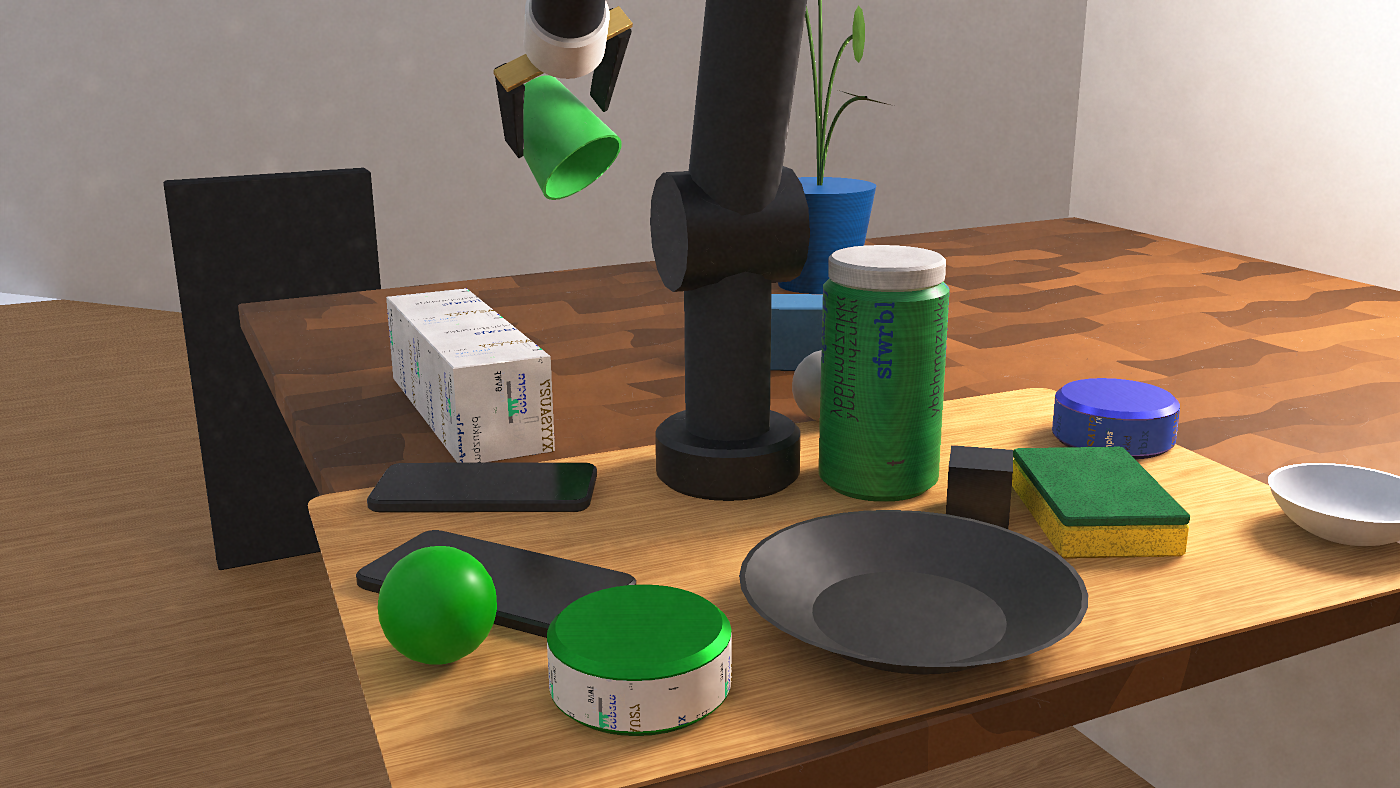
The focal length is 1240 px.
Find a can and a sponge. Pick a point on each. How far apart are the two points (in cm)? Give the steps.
Can: pixel (1116, 416), depth: about 85.0 cm
Sponge: pixel (1099, 503), depth: about 72.2 cm
Offset in the image plane: about 7.1 cm
Depth offset = 85.0 - 72.2 = 12.8 cm
Distance = sqrt(offset in the image plane^2 + depth offset^2) = sqrt(7.1^2 + 12.8^2) = 14.6 cm
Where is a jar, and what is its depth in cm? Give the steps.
Position in the image: (882, 371)
Edge pixels: (821, 370), (944, 376)
Span in pixels = sqrt((944 - 821)^2 + (376 - 370)^2) = 123 px
Real span: about 7.6 cm
Depth = focal length * real span / span in pixels = 1240 * 7.6 / 123 = 76.6 cm
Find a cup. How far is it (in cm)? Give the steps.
Position in the image: (561, 136)
Edge pixels: (528, 163), (585, 106)
Span in pixels = sqrt((585 - 528)^2 + (163 - 106)^2) = 81 px
Real span: about 7.6 cm
Depth = focal length * real span / span in pixels = 1240 * 7.6 / 81 = 116.3 cm
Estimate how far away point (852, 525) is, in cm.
70.9
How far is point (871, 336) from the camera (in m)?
0.756
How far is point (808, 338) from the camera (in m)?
1.061
